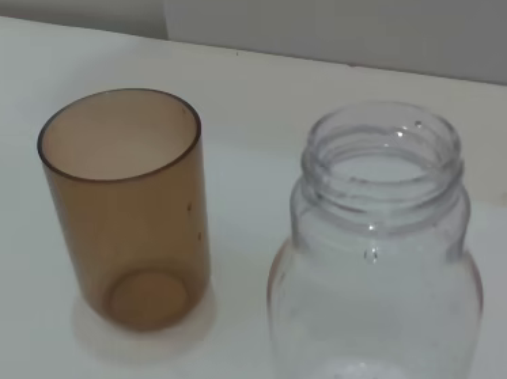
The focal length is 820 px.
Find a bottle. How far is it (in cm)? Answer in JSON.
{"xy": [375, 296], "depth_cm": 22.2}
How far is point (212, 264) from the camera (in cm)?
41.4
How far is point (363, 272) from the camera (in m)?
0.219
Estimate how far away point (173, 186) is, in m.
0.325
